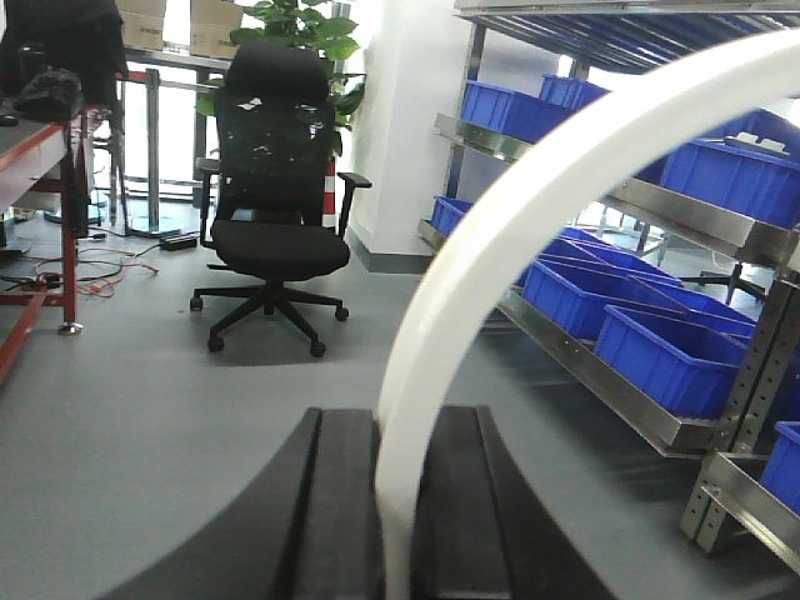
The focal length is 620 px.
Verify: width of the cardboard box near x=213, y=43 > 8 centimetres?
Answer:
Yes.
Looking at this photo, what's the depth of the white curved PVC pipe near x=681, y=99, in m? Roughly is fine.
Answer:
I'd estimate 0.08 metres.
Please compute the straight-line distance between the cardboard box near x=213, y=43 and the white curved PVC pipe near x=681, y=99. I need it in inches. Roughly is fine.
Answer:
The distance is about 131 inches.
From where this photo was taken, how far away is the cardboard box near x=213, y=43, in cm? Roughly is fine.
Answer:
Roughly 309 centimetres from the viewpoint.
